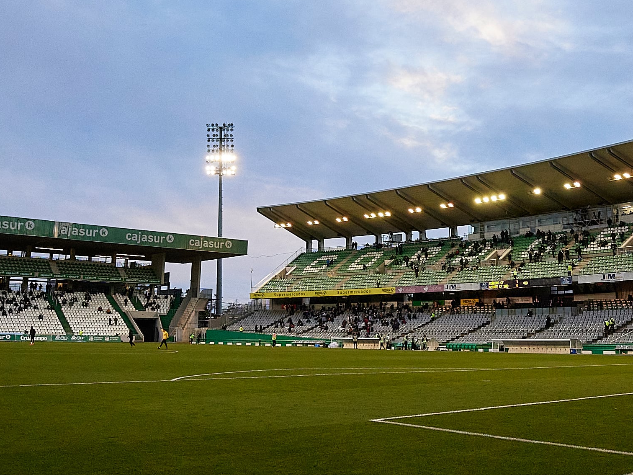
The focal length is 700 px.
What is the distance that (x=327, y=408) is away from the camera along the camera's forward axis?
38.3ft

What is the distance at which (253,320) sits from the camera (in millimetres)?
66504

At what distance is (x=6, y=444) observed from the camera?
840 cm

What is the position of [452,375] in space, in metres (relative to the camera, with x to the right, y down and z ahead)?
(3.89, 3.79, 19.74)

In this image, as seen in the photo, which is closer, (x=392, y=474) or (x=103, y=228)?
(x=392, y=474)

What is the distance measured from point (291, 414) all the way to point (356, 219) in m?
50.1

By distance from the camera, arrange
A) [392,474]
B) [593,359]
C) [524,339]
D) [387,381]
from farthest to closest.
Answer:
[524,339] > [593,359] > [387,381] > [392,474]

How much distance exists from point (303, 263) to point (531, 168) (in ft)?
88.5

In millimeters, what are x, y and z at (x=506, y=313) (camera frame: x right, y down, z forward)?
(13706, 5278, 49399)

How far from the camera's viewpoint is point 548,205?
49.5 metres

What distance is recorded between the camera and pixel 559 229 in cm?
4978

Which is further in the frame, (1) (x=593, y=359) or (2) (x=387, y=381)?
(1) (x=593, y=359)

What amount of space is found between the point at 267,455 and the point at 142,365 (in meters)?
17.5

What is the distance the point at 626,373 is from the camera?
66.9 ft

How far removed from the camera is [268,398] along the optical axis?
13.3 m

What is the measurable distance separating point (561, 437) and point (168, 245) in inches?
2244

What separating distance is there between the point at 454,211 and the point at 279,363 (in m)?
31.5

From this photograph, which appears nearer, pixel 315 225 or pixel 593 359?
pixel 593 359

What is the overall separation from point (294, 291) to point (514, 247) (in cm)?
2008

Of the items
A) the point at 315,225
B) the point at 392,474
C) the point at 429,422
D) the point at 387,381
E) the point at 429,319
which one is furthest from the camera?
the point at 315,225

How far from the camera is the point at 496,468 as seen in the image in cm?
676

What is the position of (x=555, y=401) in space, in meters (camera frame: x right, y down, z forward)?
(4.32, 2.89, 12.46)

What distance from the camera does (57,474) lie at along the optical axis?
22.2 ft
